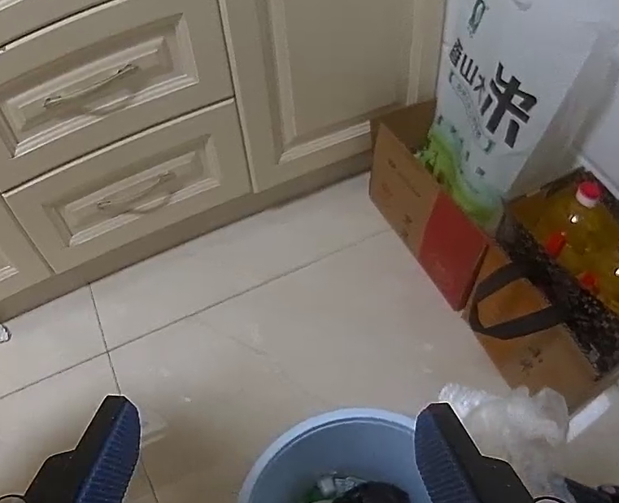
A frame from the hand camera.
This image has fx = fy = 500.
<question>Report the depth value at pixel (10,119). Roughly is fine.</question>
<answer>0.59 m</answer>
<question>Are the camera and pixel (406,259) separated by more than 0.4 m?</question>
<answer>yep</answer>
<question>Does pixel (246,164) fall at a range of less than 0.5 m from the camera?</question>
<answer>nope</answer>
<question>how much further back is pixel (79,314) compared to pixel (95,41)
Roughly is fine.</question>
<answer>0.29 m</answer>
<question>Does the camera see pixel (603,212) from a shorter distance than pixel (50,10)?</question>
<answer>nope</answer>
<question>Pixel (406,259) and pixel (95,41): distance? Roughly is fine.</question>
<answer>0.63 m</answer>
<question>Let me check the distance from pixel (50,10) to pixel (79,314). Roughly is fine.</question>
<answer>0.55 m</answer>
